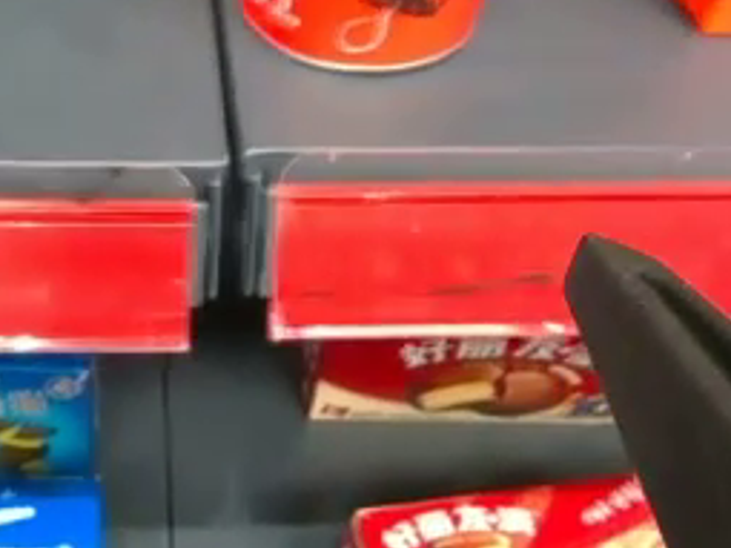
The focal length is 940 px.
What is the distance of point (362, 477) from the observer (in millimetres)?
636

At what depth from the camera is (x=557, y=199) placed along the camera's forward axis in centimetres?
23.8

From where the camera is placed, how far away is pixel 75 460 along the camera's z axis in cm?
56.7

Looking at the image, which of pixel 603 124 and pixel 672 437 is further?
pixel 603 124

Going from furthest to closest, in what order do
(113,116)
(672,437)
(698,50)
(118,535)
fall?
(118,535) → (698,50) → (113,116) → (672,437)

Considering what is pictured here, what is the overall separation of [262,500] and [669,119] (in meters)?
0.425

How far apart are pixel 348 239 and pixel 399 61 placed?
0.052 meters

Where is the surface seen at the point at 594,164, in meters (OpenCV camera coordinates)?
(0.053, -0.026, 0.244)

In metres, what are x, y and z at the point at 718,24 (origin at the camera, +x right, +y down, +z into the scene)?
(0.092, -0.067, 0.280)

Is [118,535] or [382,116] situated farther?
[118,535]

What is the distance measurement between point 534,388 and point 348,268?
44.9 centimetres

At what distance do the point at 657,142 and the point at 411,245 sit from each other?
66mm

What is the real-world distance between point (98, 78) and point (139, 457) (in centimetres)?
42.2

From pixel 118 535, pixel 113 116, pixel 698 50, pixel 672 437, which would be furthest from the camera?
pixel 118 535

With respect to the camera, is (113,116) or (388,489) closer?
(113,116)

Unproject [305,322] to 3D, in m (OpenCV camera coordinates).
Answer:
(-0.016, 0.012, 0.239)

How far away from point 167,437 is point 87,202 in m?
0.437

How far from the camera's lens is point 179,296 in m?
0.228

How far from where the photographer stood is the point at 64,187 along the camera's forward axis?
213 millimetres

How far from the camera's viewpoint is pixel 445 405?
66.4 cm

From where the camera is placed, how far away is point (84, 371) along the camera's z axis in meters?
0.511

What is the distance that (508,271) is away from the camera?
24.5cm

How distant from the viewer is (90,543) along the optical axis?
0.439 m
